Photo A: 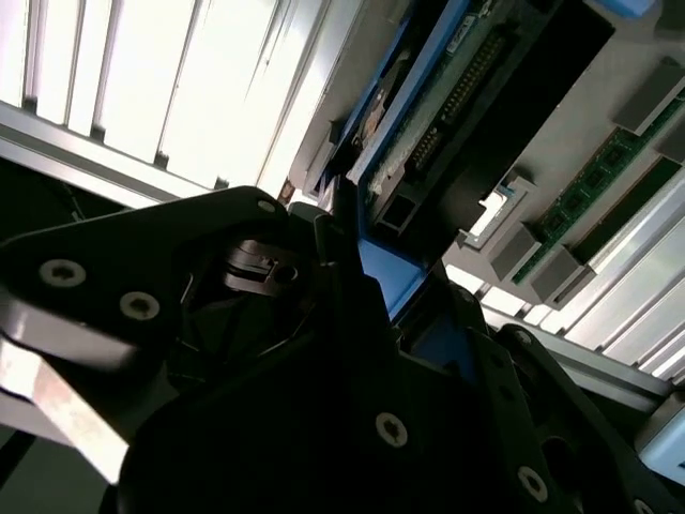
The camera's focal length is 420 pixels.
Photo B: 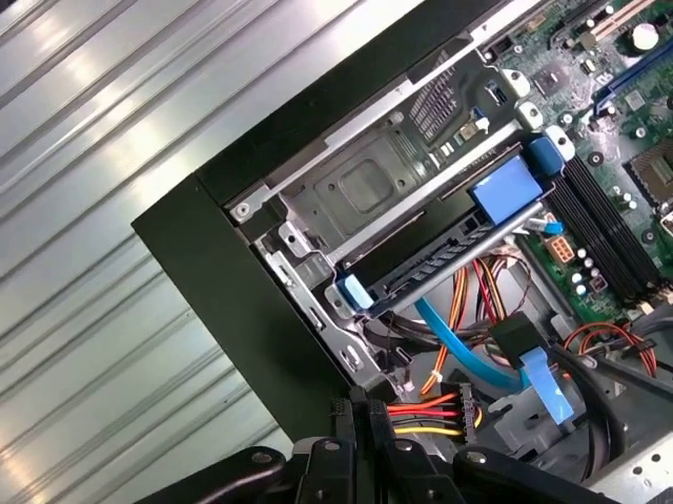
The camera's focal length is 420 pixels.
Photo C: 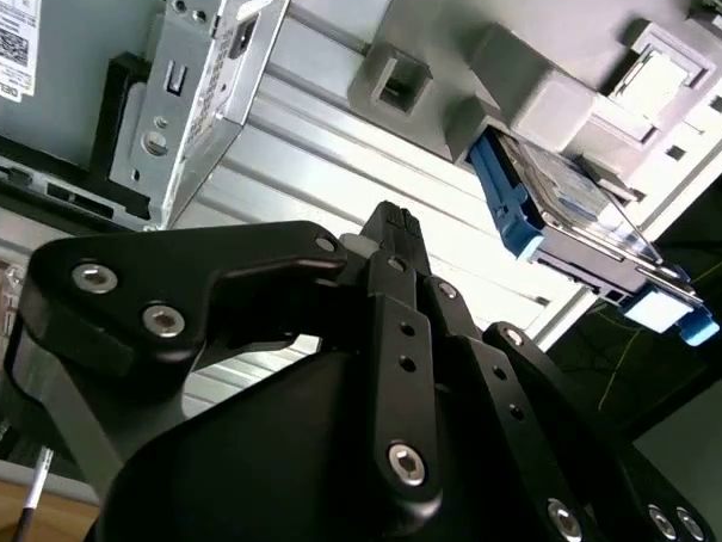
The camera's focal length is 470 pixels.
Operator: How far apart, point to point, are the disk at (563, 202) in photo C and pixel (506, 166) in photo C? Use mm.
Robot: 39
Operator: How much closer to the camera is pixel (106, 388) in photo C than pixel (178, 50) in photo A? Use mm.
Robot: 163
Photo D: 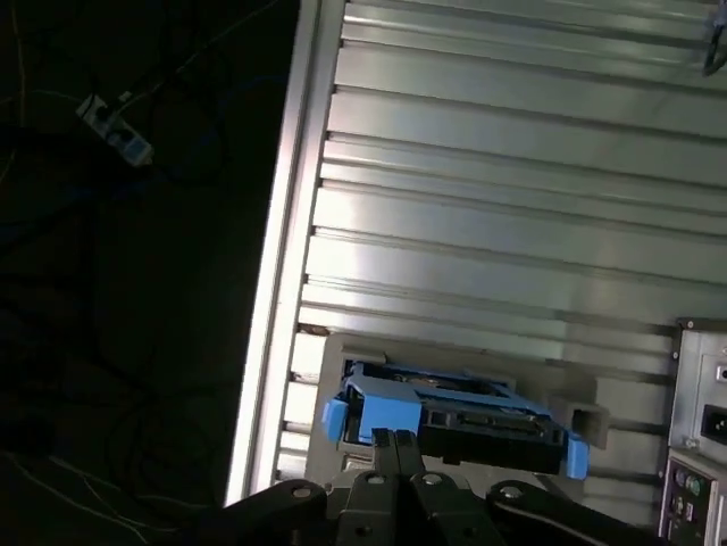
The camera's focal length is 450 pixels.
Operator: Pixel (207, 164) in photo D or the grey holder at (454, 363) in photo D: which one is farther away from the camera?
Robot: pixel (207, 164) in photo D
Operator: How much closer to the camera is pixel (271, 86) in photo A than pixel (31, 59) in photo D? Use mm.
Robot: 968
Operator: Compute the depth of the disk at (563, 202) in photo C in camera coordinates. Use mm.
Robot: 243
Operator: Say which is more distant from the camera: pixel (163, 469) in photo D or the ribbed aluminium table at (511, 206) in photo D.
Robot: pixel (163, 469) in photo D
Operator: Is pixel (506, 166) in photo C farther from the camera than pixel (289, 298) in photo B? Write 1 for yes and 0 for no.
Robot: 1
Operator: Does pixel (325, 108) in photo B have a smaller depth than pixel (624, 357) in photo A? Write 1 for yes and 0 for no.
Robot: 1
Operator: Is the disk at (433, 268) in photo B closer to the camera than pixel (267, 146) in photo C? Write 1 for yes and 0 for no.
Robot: 1
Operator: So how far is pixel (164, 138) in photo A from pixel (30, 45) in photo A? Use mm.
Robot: 82
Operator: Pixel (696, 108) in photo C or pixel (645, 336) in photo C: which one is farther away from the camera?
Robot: pixel (645, 336) in photo C
